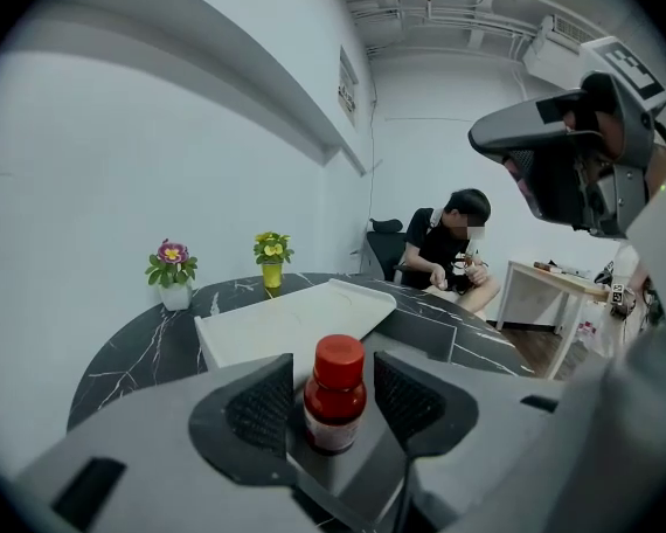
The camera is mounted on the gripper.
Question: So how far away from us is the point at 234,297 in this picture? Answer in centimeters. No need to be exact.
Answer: about 44 cm

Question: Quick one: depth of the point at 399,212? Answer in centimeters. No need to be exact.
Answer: about 174 cm

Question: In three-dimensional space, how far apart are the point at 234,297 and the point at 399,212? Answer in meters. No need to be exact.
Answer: about 1.74 m

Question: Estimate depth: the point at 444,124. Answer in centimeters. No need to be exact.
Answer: about 138 cm

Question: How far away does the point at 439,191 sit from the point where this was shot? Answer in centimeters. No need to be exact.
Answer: about 157 cm

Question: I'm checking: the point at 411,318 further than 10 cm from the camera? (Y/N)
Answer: Y

